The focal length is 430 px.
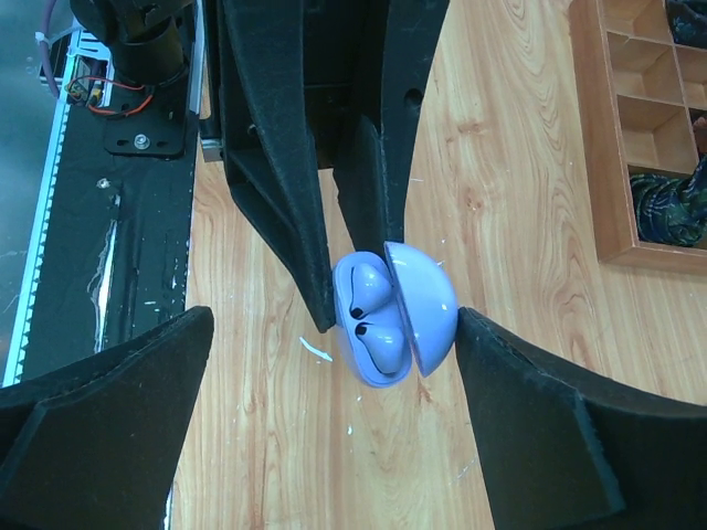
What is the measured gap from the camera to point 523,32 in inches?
20.54

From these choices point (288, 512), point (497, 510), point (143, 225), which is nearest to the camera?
point (497, 510)

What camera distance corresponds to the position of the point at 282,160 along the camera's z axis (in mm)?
139

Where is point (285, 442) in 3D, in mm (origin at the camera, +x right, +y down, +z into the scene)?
(-52, 144, 343)

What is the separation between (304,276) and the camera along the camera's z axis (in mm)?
162

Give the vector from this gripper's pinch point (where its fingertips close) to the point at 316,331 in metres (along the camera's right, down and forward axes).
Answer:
(-0.023, 0.041, 0.225)

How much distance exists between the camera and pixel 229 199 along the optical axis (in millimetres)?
399

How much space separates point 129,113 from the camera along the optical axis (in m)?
0.400

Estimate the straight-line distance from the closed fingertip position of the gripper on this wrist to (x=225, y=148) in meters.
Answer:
0.081

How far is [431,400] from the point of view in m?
0.370

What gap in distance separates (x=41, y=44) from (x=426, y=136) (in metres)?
0.389

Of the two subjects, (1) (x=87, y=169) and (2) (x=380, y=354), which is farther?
(1) (x=87, y=169)

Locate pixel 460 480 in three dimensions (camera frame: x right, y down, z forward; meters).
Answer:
(0.091, 0.181, 0.353)

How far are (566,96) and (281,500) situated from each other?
0.516 meters

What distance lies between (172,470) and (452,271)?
331 millimetres

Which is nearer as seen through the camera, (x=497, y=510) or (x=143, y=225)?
(x=497, y=510)

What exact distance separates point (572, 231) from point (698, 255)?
0.358 ft

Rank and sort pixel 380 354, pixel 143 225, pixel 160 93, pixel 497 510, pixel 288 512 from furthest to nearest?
pixel 160 93, pixel 143 225, pixel 288 512, pixel 380 354, pixel 497 510

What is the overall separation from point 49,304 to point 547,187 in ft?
1.582

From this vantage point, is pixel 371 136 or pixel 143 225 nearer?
pixel 371 136

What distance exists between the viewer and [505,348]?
0.106 m

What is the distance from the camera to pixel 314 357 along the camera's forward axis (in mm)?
367

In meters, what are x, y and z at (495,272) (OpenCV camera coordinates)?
(0.141, 0.010, 0.417)

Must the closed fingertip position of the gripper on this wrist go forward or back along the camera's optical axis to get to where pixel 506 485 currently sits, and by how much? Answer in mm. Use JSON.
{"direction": "back", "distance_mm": 47}

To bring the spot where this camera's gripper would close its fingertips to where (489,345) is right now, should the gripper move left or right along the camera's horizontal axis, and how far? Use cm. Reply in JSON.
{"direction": "right", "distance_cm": 4.4}

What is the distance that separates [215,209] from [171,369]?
299 millimetres

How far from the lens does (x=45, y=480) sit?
0.068 m
